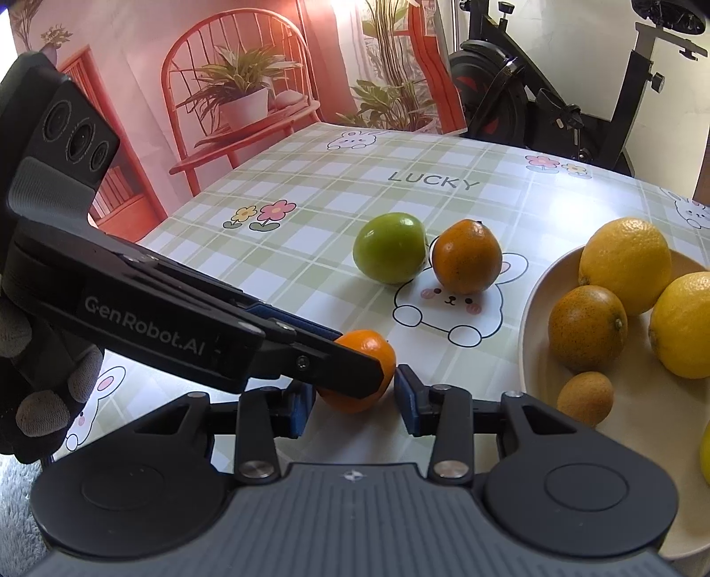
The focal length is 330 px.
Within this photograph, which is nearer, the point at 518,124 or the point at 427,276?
the point at 427,276

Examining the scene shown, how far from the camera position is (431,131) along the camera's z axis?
1.01 metres

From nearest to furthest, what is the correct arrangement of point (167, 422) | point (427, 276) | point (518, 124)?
point (167, 422) → point (427, 276) → point (518, 124)

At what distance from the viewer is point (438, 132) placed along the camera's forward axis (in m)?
1.02

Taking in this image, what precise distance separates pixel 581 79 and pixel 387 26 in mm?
718

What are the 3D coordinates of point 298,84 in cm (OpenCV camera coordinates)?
(-15.1, -57.9, 77.7)

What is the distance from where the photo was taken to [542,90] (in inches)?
23.58

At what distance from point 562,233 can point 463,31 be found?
52.73 inches

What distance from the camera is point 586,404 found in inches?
4.31

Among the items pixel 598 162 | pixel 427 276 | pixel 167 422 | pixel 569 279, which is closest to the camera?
pixel 167 422

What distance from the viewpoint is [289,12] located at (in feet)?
2.04

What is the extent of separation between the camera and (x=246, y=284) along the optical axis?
0.25 meters

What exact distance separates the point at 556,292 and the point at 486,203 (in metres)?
0.13

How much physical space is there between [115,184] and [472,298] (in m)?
0.88

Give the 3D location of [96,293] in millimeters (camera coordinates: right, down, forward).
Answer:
(-61, 0, 62)

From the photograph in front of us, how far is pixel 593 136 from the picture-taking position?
68.7cm

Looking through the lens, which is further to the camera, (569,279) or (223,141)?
(223,141)

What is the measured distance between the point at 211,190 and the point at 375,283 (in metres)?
0.32

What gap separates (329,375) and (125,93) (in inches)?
33.60

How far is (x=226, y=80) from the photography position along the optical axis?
0.66 metres

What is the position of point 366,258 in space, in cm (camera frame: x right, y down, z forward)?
(0.8, -2.1, 20.2)

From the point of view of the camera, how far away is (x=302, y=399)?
11.5 centimetres

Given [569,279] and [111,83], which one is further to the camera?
[111,83]
